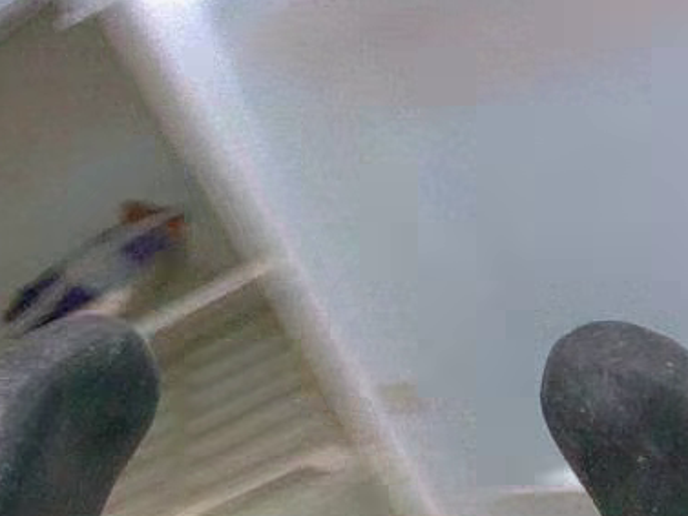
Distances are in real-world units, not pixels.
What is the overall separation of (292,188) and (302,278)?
3.1 cm

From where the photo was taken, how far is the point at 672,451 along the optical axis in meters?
0.075

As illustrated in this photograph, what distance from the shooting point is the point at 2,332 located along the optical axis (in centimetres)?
55.0

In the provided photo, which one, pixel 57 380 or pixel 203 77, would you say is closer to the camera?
pixel 57 380

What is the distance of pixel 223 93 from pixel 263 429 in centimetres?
45.7

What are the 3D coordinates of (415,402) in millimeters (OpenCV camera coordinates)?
(27, 56, 285)

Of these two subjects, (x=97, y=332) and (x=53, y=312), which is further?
(x=53, y=312)

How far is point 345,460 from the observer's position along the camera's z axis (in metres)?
0.572

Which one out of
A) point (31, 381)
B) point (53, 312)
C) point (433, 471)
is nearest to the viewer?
point (31, 381)

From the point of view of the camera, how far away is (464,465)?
307mm

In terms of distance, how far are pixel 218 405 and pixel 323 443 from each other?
0.148 meters

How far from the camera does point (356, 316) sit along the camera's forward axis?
0.261m

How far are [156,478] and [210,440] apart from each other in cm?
6.0

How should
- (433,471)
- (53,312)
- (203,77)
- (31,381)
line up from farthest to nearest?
(53,312) → (433,471) → (203,77) → (31,381)

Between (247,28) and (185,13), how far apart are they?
18 mm

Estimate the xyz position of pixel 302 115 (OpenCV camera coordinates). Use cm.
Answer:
(-1.3, -4.4, 23.3)

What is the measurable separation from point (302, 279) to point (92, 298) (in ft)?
1.037

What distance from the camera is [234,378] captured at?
0.714 meters

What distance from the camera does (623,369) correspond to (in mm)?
86

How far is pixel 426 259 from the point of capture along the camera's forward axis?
0.284 metres

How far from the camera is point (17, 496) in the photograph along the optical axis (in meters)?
0.062

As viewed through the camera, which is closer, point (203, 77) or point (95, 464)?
point (95, 464)

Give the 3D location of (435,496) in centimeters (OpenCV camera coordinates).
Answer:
(3.7, 9.8, 29.9)
